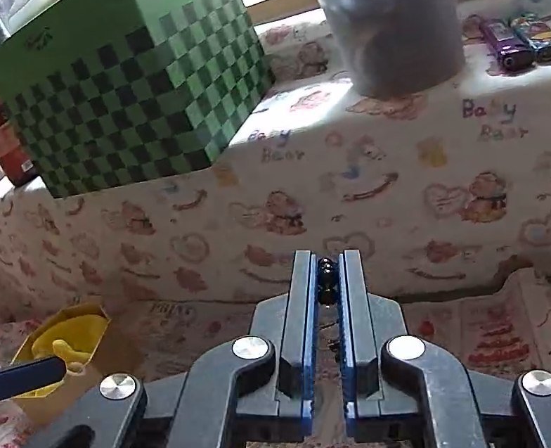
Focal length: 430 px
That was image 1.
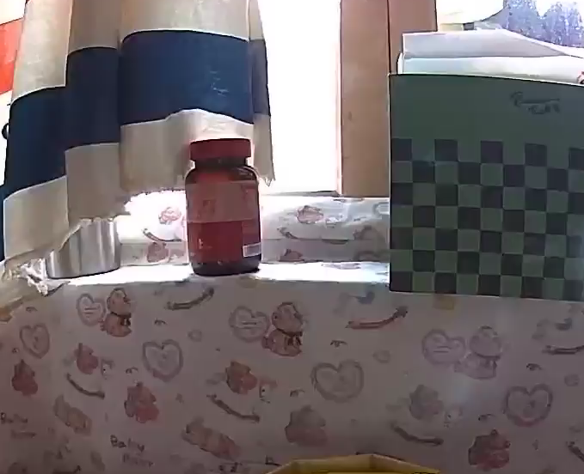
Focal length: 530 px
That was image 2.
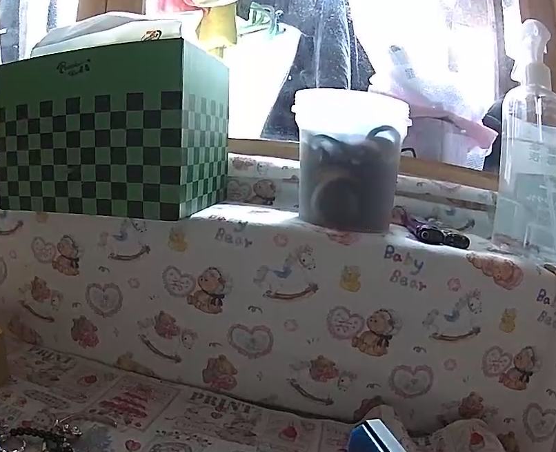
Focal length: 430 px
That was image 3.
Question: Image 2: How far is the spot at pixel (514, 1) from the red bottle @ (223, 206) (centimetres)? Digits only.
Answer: 71.2

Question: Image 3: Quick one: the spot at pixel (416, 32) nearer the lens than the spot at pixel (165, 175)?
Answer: no

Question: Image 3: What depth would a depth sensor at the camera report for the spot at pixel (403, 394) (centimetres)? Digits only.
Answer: 31.0

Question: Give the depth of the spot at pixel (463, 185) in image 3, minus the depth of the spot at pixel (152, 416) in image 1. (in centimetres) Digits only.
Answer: 34.9

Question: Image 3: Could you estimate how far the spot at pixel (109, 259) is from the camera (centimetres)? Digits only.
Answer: 33.2

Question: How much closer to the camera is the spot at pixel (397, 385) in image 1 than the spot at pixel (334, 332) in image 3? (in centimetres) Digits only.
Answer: 23.5

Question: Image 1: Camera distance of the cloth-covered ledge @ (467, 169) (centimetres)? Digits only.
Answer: 23.2

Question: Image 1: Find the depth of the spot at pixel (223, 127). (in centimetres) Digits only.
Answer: 27.2

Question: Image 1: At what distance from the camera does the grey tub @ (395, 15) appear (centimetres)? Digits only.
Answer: 20.8

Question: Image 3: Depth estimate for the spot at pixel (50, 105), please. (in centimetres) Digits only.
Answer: 29.0

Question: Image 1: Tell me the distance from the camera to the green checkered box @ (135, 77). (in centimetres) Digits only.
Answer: 23.1

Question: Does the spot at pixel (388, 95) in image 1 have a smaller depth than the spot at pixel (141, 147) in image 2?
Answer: yes

